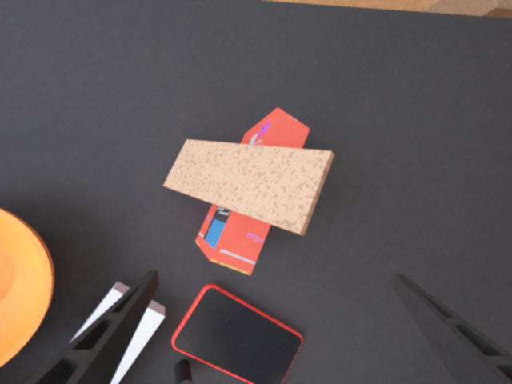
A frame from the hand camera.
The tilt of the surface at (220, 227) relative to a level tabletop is 89 deg.
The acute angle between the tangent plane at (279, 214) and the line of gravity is 30 deg.
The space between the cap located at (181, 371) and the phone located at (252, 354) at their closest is 0.007 m.
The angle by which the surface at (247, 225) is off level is 0 deg.
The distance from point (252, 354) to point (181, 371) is 0.079 m.
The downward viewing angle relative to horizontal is 68 deg.
